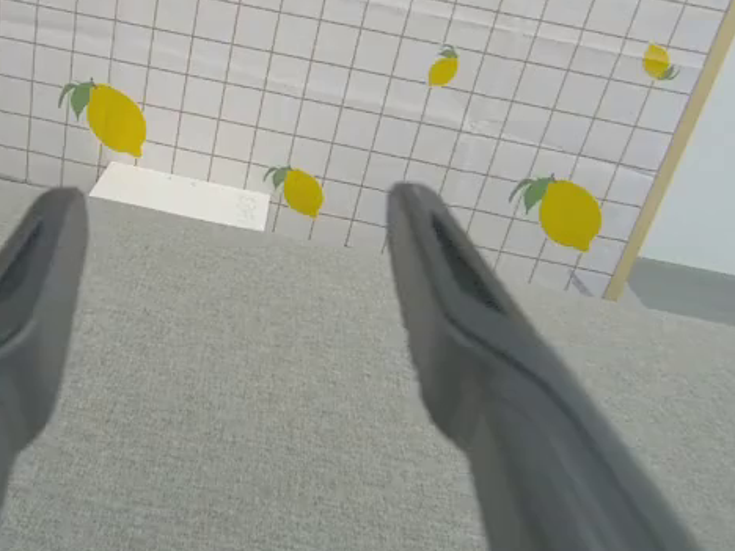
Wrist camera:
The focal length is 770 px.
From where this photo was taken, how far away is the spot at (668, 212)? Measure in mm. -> From the lens, the spot at (668, 212) is about 1227 mm away.
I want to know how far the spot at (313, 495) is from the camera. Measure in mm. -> The spot at (313, 495) is at a depth of 302 mm.
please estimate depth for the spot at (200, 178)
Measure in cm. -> The distance between the lens and the spot at (200, 178) is 96.1 cm.
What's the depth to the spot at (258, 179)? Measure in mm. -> The camera sees the spot at (258, 179) at a depth of 966 mm.
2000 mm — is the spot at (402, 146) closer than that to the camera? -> Yep.
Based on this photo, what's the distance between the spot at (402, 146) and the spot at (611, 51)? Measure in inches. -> The distance of the spot at (402, 146) from the spot at (611, 51) is about 10.0 in.
